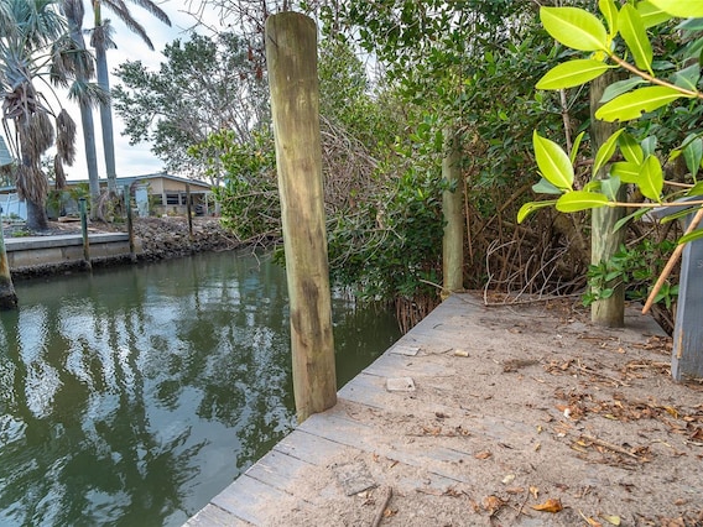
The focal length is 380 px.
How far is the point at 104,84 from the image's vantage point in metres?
14.9

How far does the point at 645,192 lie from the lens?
1.84 feet

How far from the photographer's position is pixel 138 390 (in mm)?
4084

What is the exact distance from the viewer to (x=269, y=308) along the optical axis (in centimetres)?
728

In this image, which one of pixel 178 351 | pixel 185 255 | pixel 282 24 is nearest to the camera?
pixel 282 24

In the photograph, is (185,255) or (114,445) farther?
(185,255)

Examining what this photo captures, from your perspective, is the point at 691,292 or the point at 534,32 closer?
the point at 691,292

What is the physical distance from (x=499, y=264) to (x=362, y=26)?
2.79m

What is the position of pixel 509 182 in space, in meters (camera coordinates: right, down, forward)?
(1.51, -0.77, 3.65)

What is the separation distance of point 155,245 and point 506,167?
45.7ft

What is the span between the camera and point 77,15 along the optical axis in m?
14.6

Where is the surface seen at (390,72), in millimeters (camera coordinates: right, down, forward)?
(383, -1885, 3743)

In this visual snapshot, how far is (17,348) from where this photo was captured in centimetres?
534

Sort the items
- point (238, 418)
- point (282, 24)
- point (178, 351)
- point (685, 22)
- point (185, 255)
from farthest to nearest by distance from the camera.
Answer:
1. point (185, 255)
2. point (178, 351)
3. point (238, 418)
4. point (282, 24)
5. point (685, 22)

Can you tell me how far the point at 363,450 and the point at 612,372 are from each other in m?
1.49

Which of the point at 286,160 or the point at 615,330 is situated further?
the point at 615,330

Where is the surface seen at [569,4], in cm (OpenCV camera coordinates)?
(163, -194, 286)

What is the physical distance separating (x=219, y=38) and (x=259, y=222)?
2.44m

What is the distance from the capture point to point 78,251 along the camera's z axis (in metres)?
11.3

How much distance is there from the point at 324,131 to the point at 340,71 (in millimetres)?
1647

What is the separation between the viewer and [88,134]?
14667 mm

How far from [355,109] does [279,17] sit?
383 centimetres

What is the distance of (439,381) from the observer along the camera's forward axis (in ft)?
6.83
